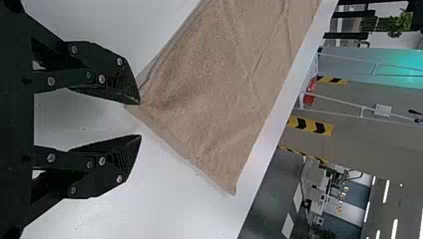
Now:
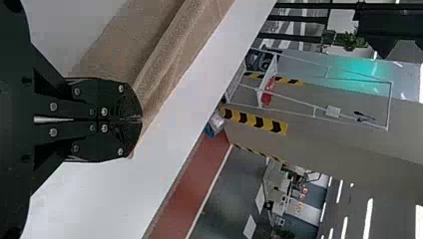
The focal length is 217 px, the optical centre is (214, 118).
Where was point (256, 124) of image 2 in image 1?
[299, 126]
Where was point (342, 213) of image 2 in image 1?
[391, 215]
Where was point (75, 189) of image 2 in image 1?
[205, 213]
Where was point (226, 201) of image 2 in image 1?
[266, 200]
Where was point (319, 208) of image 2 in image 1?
[362, 208]
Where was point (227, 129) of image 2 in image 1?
hidden
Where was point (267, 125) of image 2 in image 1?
[310, 127]
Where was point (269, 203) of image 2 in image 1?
[307, 202]
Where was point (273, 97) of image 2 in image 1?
[316, 98]
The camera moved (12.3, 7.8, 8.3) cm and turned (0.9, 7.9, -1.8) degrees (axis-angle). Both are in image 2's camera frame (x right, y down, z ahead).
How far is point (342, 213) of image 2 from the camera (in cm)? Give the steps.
Same point in image 1: (391, 215)
Lens distortion: small
Without the rotation = (391, 215) rotated by (-0.9, -7.9, 1.8) degrees = (344, 215)
Parallax in x = 344 - 342 = 2 px, too small to triangulate
Estimated depth ~ 812.4 cm
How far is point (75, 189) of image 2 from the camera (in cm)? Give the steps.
Same point in image 1: (205, 213)
Lens distortion: small
Without the rotation = (205, 213) rotated by (-0.9, -7.9, 1.8) degrees = (171, 218)
Parallax in x = 171 - 75 = 96 px
Pixels from centre = 171 - 214 = -43 px
Depth = (focal length * move right - pixels from centre * move ahead) / parallax = (217 * 12.3 - (-43) * 8.3) / 96 = (2669.1 - (-356.9)) / 96 = 3026 / 96 = 31.5 cm
